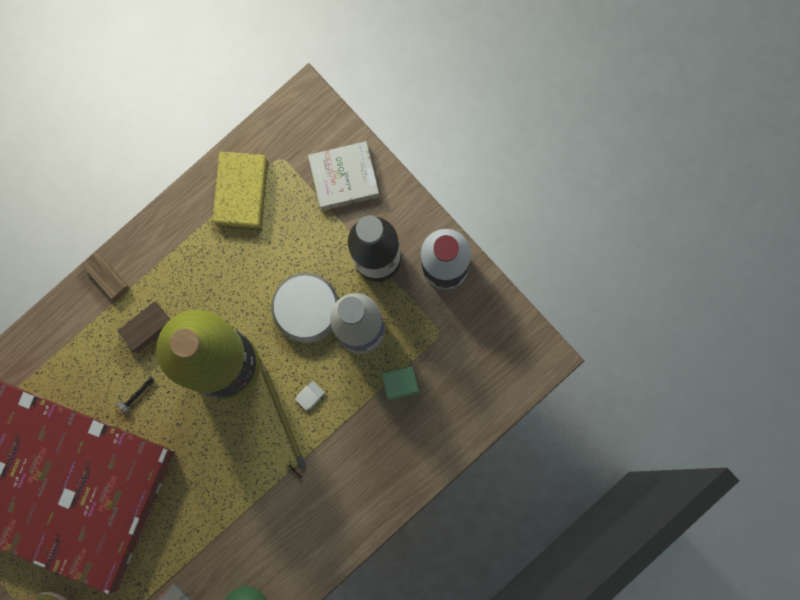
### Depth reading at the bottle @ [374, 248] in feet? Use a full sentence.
The bottle @ [374, 248] appears at a camera distance of 5.7 feet.

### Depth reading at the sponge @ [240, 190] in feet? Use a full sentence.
The sponge @ [240, 190] appears at a camera distance of 6.2 feet.

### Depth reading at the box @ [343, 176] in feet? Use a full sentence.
The box @ [343, 176] appears at a camera distance of 6.3 feet.

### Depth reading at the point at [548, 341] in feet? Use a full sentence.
The point at [548, 341] appears at a camera distance of 6.2 feet.

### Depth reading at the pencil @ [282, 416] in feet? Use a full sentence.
The pencil @ [282, 416] appears at a camera distance of 6.2 feet.

